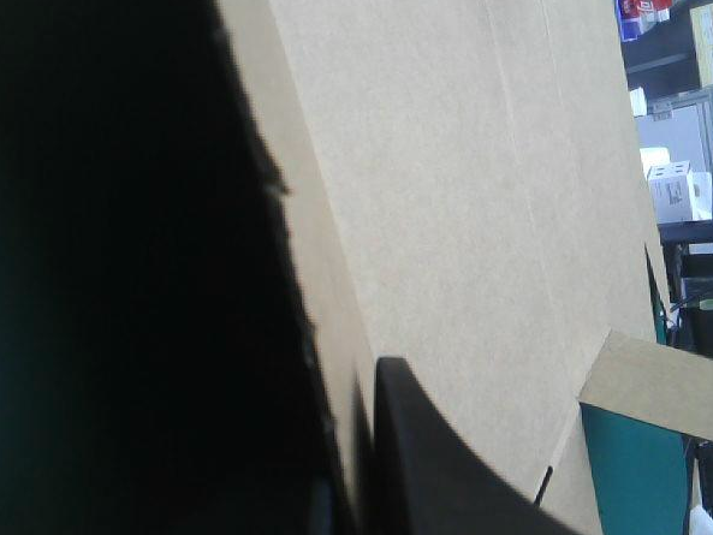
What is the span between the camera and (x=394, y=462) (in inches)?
3.23

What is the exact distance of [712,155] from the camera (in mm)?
2746

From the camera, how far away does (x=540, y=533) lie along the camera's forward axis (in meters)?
0.06

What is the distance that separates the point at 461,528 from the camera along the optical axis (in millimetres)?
65

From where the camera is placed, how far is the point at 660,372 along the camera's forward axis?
340mm

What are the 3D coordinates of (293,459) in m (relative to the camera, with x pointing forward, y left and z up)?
(0.081, 0.008, -0.026)

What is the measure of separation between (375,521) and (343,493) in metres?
0.02

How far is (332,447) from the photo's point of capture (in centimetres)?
8.1

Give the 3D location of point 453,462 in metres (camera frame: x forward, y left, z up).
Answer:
(0.080, -0.013, -0.026)

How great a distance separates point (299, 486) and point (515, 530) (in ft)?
0.09

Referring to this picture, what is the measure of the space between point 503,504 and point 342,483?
0.82 inches

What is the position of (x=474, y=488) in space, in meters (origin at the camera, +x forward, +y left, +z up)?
(0.074, -0.014, -0.027)

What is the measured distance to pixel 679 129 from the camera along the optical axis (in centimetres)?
283.5

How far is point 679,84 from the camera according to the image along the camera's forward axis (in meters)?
2.87

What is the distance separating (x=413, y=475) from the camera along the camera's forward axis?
7.7 centimetres
